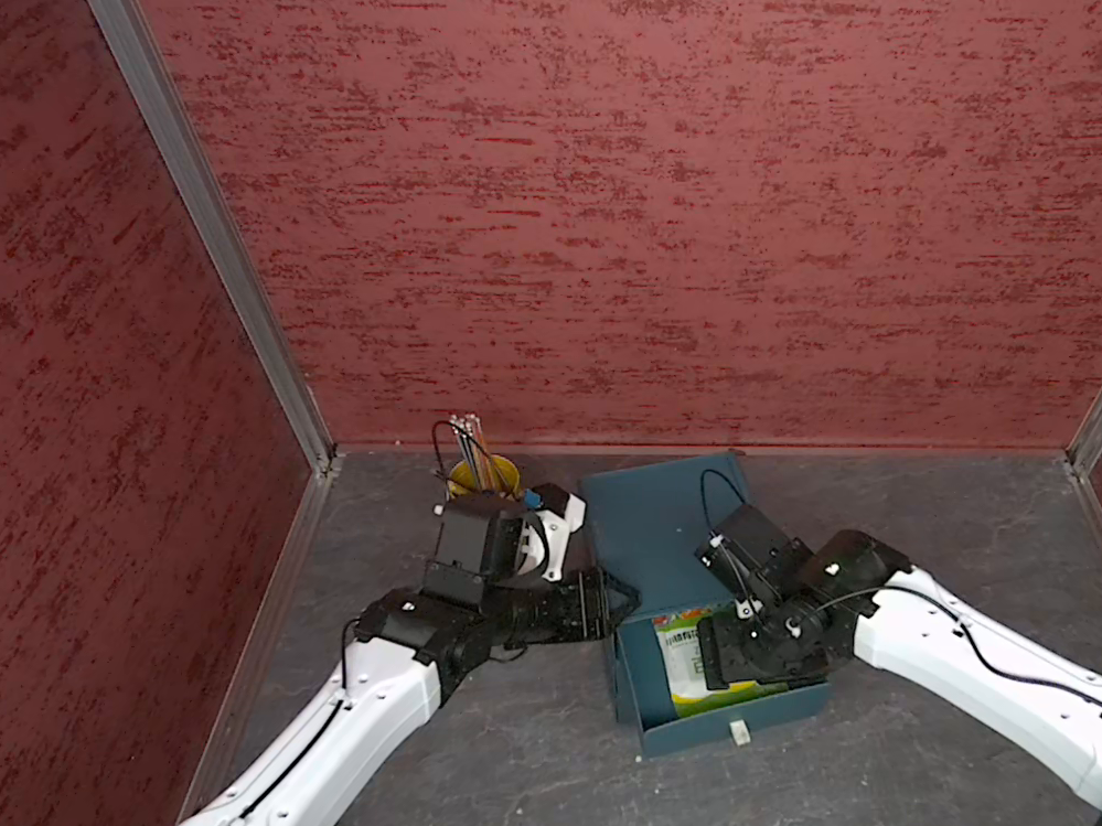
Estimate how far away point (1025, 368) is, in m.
1.156
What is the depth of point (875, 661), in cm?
55.3
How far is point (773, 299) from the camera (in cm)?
105.6
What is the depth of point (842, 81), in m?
0.849
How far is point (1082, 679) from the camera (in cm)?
48.9
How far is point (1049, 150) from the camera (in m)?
0.905
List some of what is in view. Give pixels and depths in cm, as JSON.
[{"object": "yellow pencil cup", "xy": [496, 472], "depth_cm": 107.9}]
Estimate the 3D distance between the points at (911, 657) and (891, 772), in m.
0.439
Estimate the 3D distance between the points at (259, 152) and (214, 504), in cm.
41.7
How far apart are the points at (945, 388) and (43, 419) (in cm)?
108.4
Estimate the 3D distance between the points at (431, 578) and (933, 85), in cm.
72.6
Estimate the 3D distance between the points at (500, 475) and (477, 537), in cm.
48.8
